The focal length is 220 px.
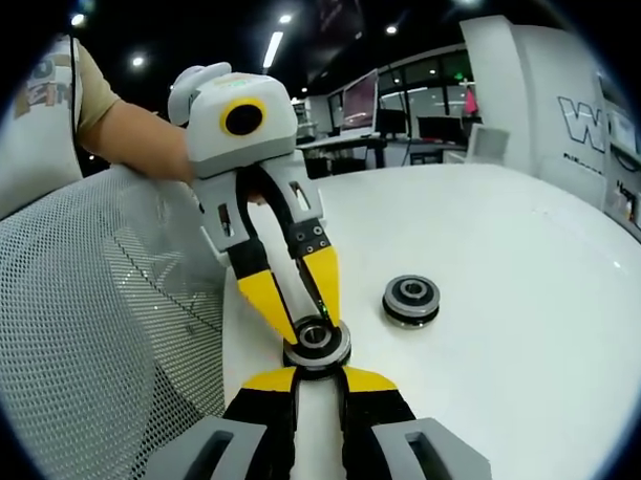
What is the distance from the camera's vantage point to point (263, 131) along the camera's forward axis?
0.11 m

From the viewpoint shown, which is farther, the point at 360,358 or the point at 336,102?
the point at 336,102

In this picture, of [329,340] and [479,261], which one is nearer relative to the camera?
[329,340]

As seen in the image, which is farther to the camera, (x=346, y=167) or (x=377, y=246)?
(x=346, y=167)

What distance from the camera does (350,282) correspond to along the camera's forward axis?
19.6 centimetres

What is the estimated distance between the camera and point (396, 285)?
0.16 meters

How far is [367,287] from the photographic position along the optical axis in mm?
186

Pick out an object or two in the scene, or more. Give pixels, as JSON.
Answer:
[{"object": "dark ring", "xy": [317, 363]}]

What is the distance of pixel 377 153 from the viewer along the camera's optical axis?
2.590ft

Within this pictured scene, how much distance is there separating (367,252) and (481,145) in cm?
179.5

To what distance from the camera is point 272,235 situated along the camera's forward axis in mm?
314

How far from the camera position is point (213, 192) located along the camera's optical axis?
0.13 metres

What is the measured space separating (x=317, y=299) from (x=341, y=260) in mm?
100

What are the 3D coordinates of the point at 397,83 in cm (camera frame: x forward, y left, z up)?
(319.7, -141.0, 296.2)

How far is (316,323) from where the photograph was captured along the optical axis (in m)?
0.13

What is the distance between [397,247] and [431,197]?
215mm

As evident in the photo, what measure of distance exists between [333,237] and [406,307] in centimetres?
15.8

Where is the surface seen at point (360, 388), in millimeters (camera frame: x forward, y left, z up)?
(75, -17, -61)
